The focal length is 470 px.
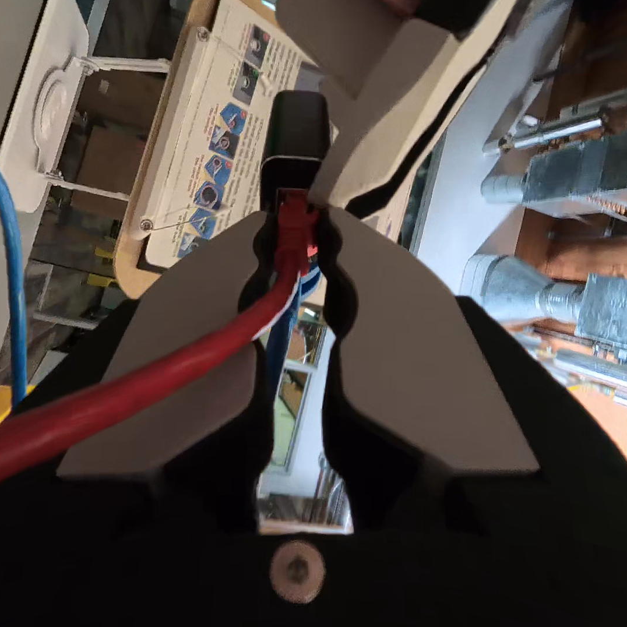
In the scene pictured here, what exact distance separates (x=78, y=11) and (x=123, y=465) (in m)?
0.576

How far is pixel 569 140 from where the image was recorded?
2.784 metres

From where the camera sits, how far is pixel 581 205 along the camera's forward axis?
2519 millimetres

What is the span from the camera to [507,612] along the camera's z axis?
0.053 metres

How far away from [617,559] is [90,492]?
0.065 metres

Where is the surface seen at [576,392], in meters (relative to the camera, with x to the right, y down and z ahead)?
(1.630, 0.443, 3.060)

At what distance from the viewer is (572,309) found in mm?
2447

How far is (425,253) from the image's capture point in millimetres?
3155

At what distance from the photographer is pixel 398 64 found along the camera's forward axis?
0.114 meters

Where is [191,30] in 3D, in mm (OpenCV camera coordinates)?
(-119, -278, 415)

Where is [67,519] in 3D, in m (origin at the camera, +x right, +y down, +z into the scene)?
(-0.031, 0.025, 0.063)

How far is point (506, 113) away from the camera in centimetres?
316.8

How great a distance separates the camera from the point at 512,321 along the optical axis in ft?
9.506

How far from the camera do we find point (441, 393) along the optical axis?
7.8 centimetres
